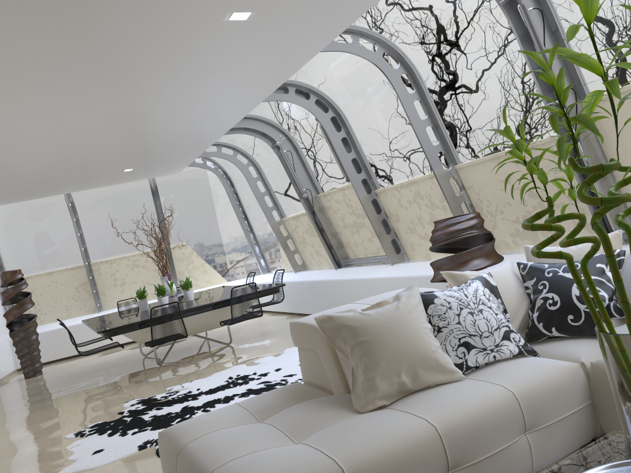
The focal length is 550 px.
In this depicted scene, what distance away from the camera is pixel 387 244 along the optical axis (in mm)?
7172

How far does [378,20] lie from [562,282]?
3.25 m

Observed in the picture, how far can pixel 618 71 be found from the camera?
4.02 meters

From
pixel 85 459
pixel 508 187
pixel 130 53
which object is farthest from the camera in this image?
pixel 508 187

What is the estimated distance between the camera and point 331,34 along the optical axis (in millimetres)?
4424

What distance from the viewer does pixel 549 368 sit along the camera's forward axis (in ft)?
8.69

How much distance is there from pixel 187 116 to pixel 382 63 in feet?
7.13

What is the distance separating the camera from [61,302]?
10725 mm

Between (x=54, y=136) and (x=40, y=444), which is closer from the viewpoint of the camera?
(x=40, y=444)

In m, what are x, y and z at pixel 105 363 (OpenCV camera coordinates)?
(-3.44, 2.08, 8.96)

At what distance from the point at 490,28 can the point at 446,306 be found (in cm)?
290

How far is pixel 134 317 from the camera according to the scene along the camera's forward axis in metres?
7.37

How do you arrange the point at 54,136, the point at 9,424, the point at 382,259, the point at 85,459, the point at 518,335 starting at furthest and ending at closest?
the point at 382,259
the point at 9,424
the point at 54,136
the point at 85,459
the point at 518,335

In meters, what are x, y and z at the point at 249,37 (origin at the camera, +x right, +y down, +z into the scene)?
(-0.50, -1.50, 4.12)

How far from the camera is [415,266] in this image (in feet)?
21.9

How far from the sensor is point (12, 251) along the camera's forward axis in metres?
10.3

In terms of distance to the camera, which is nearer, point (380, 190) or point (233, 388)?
point (233, 388)

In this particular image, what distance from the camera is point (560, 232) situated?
4.78 feet

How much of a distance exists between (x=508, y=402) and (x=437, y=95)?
3.82 metres

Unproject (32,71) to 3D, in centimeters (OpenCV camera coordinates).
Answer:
(-201, -117, 388)

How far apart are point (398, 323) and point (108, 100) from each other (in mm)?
3508

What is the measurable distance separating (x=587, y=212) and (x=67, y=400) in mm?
6145

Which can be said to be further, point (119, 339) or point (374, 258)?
point (119, 339)
